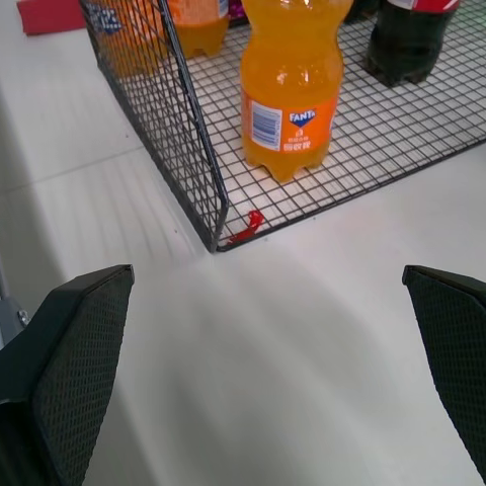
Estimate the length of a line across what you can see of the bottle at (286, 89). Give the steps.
Actual span ≈ 5.7 cm
Opposite edges: (242, 88), (338, 91)
Span in pixels = sqrt((338 - 242)^2 + (91 - 88)^2) = 96 px
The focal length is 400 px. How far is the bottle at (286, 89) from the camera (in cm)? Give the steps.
Distance from the camera = focal length * actual span / span in pixels = 400 * 5.7 / 96 = 23.8 cm
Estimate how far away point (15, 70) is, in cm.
38.2
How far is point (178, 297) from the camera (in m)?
0.234
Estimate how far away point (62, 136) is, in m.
0.324
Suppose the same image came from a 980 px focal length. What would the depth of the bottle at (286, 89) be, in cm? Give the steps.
Distance from the camera = focal length * actual span / span in pixels = 980 * 5.7 / 96 = 58.2 cm
